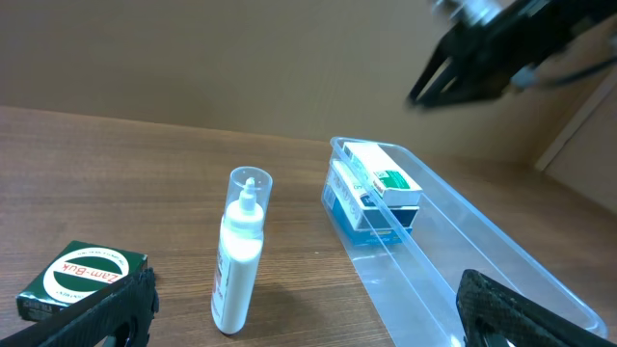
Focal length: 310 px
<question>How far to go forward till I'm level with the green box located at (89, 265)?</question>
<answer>Approx. 12.3 centimetres.</answer>
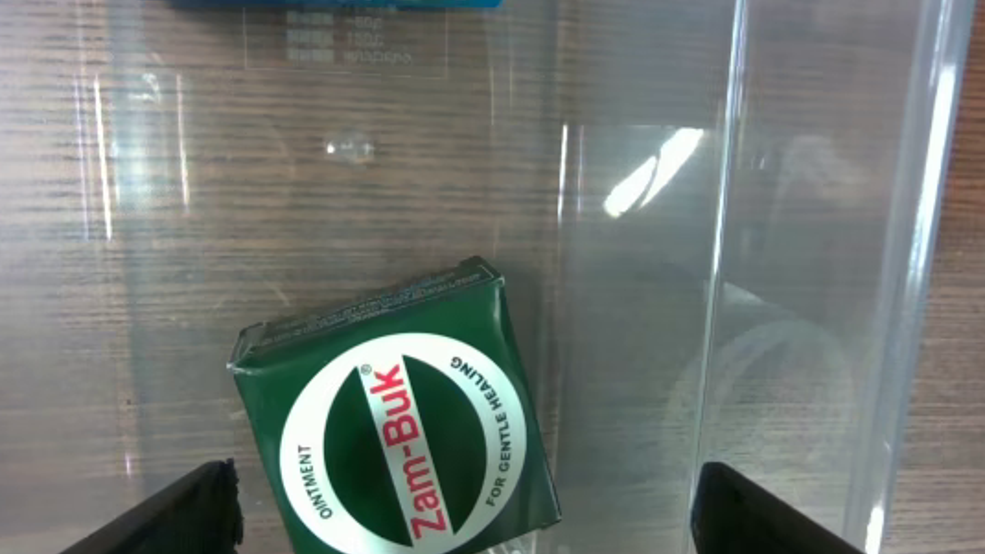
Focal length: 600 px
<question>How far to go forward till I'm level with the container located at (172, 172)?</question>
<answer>Approx. 6.9 centimetres.</answer>
